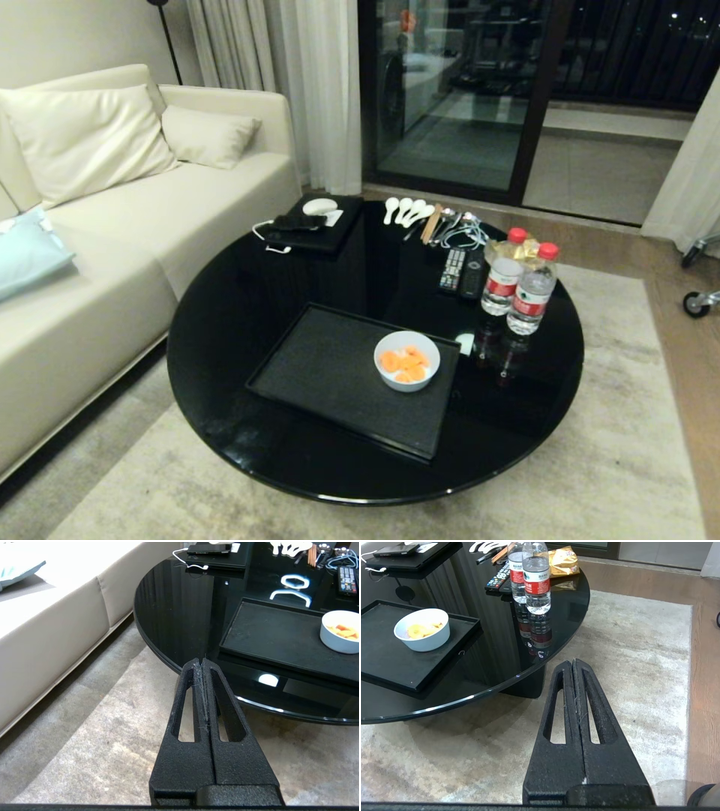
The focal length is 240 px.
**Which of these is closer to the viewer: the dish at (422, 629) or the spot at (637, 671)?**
dish at (422, 629)

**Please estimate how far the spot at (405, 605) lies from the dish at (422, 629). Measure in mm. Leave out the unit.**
160

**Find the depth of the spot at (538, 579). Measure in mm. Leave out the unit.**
584

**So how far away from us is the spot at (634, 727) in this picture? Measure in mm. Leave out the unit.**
879

